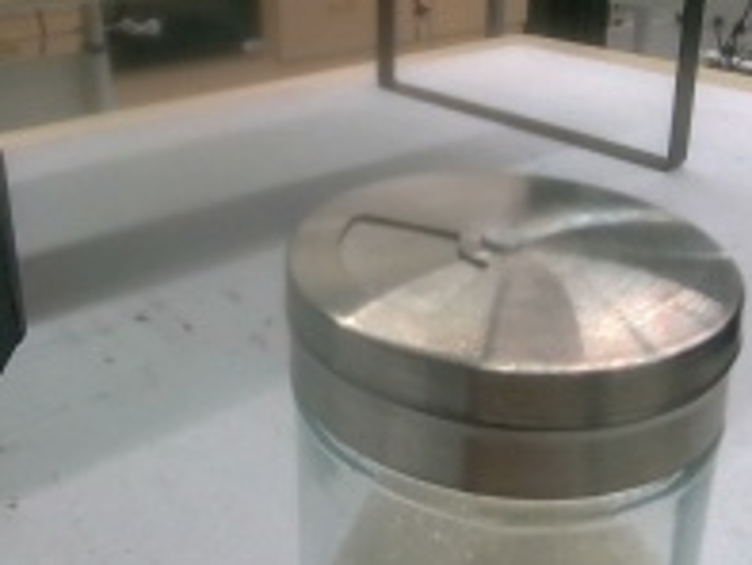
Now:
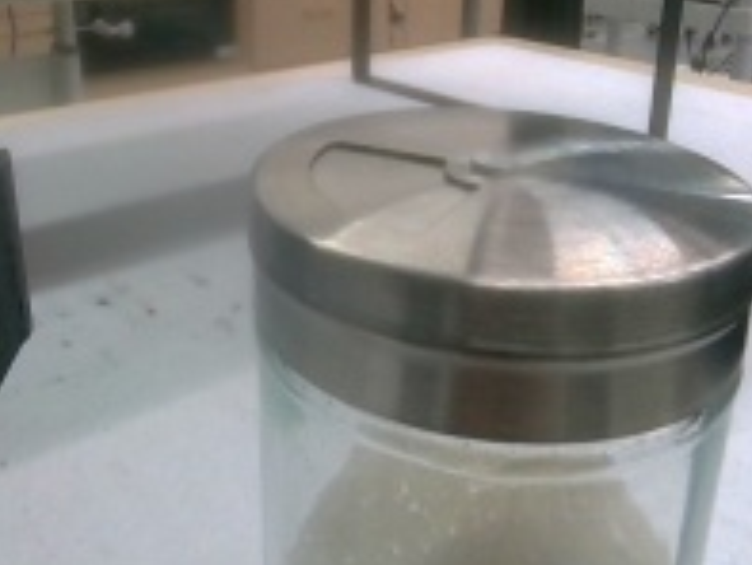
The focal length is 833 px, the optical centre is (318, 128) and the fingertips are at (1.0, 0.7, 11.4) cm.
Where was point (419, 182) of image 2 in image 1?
[434, 257]
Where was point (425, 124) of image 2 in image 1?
[442, 193]
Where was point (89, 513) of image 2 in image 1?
[137, 524]
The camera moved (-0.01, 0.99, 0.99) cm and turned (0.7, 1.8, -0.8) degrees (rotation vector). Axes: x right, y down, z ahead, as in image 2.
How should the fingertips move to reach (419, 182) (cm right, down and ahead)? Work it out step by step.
Match in image 1: (434, 257)
Lens distortion: small
Without the rotation = (434, 257) rotated by (-0.7, -1.8, 0.8) degrees = (406, 268)
Disparity in y = 268 - 182 = 86 px
Pixels from centre = 268 - 128 = 140 px
Depth = (focal length * move down - pixels from centre * move ahead) / disparity = (833 * 0.99 - 140 * 0.99) / 86 = (824.67 - 138.6) / 86 = 686.07 / 86 = 8.0 cm
Right of the camera = (x - centre x) * depth / focal length = (419 - 318) * 8.0 / 833 = 1.0 cm
Down from the camera = (y - centre y) * depth / focal length = (182 - 128) * 8.0 / 833 = 0.5 cm
Offset = (right, down, depth) - fingertips = (1.0, 0.5, 8.0) - (1.0, 0.7, 11.4) = (0.0, -0.2, -3.4) cm
Between the fingers? maybe
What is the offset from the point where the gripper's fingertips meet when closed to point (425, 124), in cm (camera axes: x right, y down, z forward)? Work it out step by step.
Match in image 1: (442, 193)
Lens distortion: small
Without the rotation = (442, 193) rotated by (-0.7, -1.8, 0.8) degrees = (414, 204)
Disparity in y = 204 - 124 = 80 px
Pixels from centre = 204 - 128 = 76 px
Depth = (focal length * move down - pixels from centre * move ahead) / disparity = (833 * 0.99 - 76 * 0.99) / 80 = (824.67 - 75.24) / 80 = 749.43 / 80 = 9.4 cm
Right of the camera = (x - centre x) * depth / focal length = (425 - 318) * 9.4 / 833 = 1.2 cm
Down from the camera = (y - centre y) * depth / focal length = (124 - 128) * 9.4 / 833 = 0.0 cm
Offset = (right, down, depth) - fingertips = (1.2, 0.0, 9.4) - (1.0, 0.7, 11.4) = (0.2, -0.7, -2.0) cm
Between the fingers? maybe
